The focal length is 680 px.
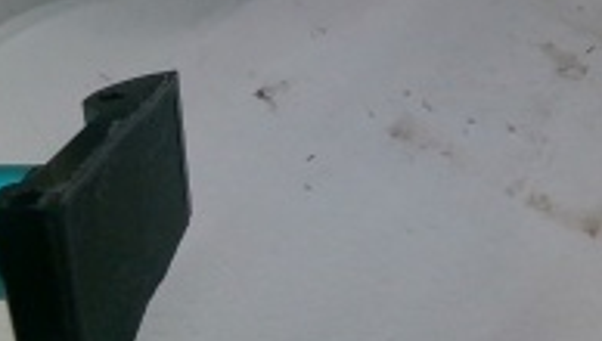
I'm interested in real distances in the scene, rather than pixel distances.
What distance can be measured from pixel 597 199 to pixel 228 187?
11.8 cm

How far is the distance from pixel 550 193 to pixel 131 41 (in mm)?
162

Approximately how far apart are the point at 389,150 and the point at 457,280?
0.05 meters

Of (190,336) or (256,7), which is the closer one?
(190,336)

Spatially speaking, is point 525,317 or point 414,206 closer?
point 525,317

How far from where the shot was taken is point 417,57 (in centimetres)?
25.2

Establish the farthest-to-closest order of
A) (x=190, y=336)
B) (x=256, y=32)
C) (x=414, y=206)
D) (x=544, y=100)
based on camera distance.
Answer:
(x=256, y=32) → (x=544, y=100) → (x=414, y=206) → (x=190, y=336)

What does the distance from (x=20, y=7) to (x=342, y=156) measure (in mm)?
143

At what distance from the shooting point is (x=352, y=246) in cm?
20.3

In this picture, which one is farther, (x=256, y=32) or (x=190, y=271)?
(x=256, y=32)

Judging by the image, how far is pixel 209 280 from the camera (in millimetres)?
197

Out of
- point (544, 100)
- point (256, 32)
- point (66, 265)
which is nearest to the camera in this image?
point (66, 265)

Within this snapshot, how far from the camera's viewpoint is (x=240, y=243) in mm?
204

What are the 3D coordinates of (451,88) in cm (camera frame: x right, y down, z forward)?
(5.5, -3.0, 24.2)

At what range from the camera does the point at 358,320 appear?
188mm

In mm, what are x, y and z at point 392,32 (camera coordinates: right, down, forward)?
(36, -55, 261)

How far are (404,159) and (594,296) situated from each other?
0.07 metres

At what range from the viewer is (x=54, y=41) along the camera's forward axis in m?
0.26

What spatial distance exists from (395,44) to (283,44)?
1.70 inches

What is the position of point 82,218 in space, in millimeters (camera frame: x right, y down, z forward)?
(-23, 5, 76)

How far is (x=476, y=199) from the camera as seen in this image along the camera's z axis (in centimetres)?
21.2

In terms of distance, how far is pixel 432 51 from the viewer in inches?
10.03

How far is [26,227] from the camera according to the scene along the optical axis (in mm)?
72
